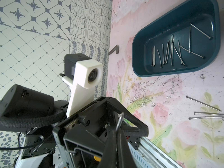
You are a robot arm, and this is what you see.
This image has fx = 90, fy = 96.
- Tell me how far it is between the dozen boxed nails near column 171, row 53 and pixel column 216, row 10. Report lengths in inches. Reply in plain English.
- The estimated distance from pixel column 216, row 10 to the dozen boxed nails near column 171, row 53 is 5.4 inches.
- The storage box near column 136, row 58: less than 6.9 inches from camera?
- No.
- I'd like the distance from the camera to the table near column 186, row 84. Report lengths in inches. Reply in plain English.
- The table near column 186, row 84 appears at a camera distance of 10.9 inches.
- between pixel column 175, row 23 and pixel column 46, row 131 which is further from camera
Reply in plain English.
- As for pixel column 175, row 23 and pixel column 46, row 131, the farther away is pixel column 175, row 23.
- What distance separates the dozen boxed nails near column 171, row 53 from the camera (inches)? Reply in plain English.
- The camera is separated from the dozen boxed nails near column 171, row 53 by 12.1 inches.
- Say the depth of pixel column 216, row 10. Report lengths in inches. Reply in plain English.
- The distance between the camera and pixel column 216, row 10 comes out to 6.9 inches.
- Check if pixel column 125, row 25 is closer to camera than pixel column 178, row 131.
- No.
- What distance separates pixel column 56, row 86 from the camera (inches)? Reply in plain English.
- In camera coordinates, pixel column 56, row 86 has a depth of 23.1 inches.
